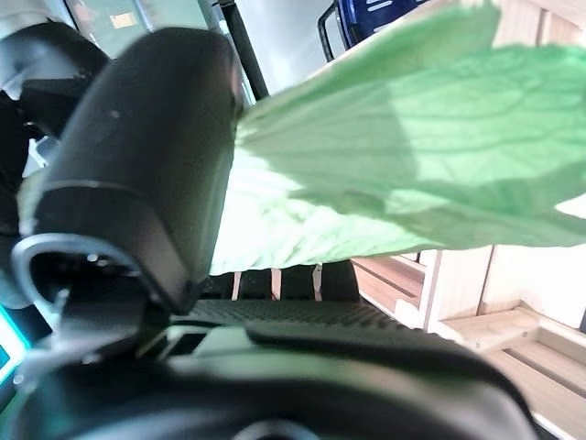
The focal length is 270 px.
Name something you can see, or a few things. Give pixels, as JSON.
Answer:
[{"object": "leaf", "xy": [412, 156]}]

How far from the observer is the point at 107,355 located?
0.154 feet

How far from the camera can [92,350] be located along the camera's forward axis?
0.047m
